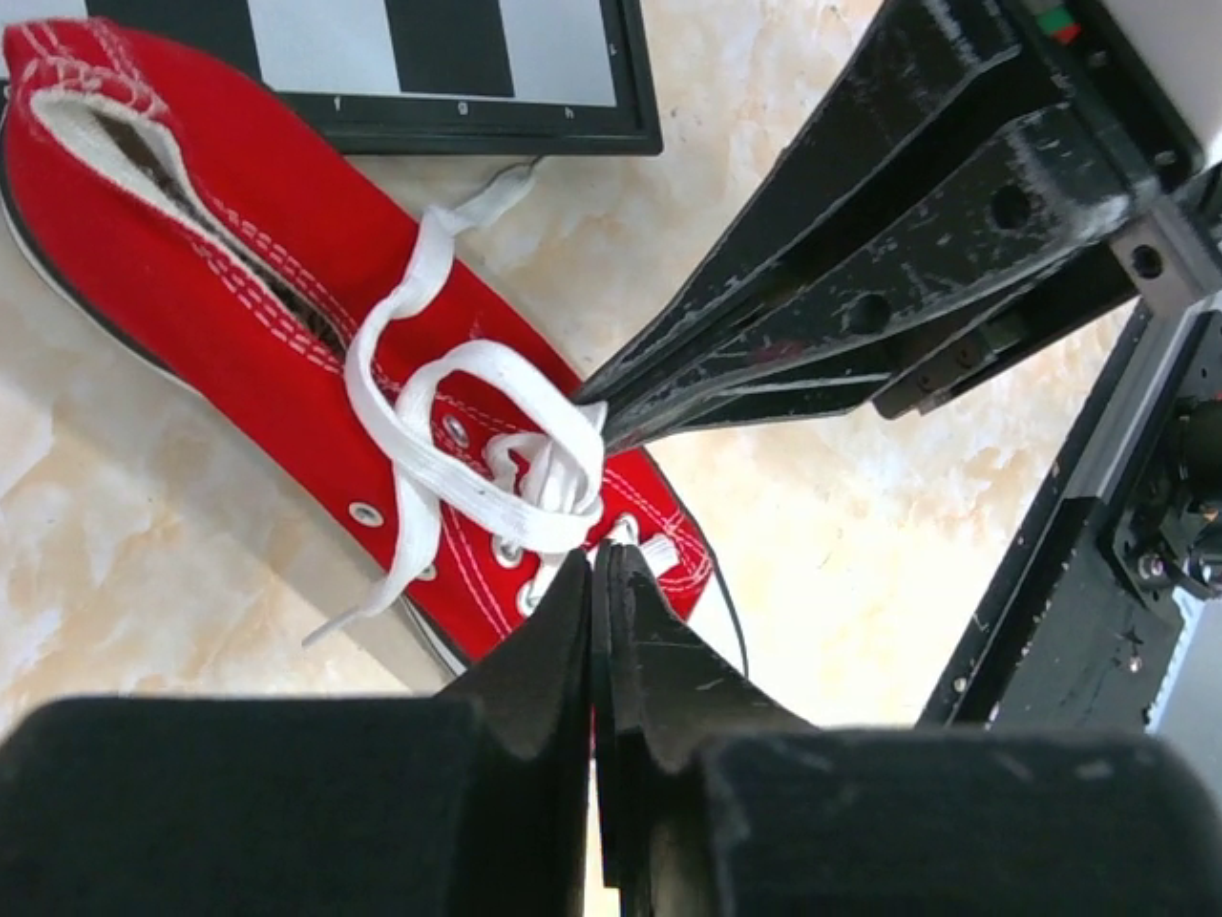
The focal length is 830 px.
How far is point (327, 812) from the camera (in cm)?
3.7
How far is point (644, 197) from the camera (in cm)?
29.2
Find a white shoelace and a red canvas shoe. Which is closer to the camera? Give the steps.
White shoelace: pixel (539, 511), depth: about 18.2 cm
Red canvas shoe: pixel (201, 224), depth: about 15.0 cm
Comparison: 15.0 < 18.2
Answer: red canvas shoe
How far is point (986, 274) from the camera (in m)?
0.14
